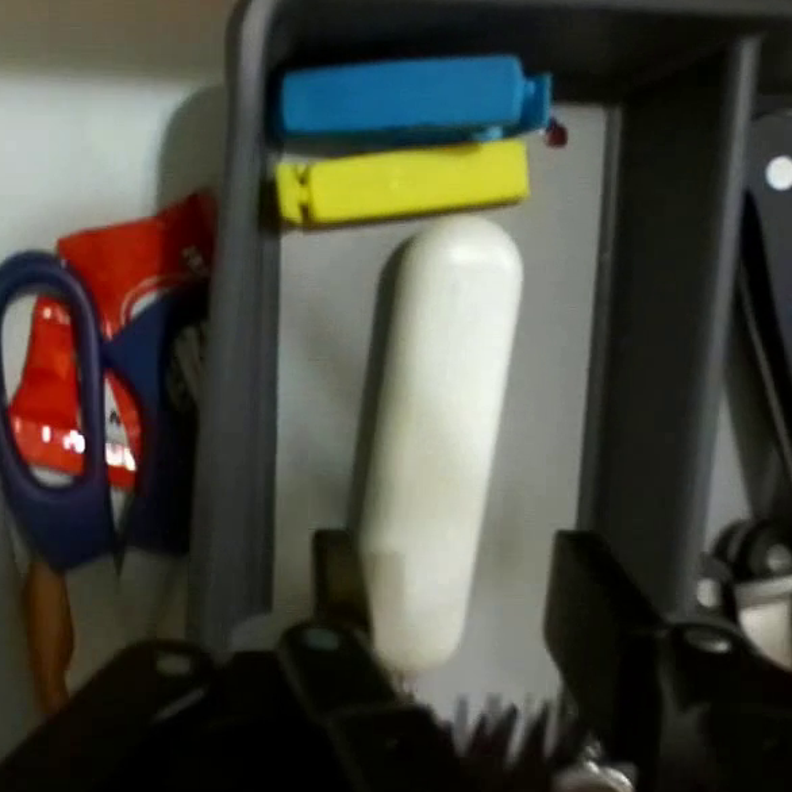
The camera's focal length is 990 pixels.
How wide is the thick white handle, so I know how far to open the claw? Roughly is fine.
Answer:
29 mm
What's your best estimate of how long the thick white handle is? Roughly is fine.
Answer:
113 mm
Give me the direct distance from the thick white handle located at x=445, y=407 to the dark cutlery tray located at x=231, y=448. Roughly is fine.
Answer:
57 mm
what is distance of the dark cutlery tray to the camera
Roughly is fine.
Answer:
216 mm
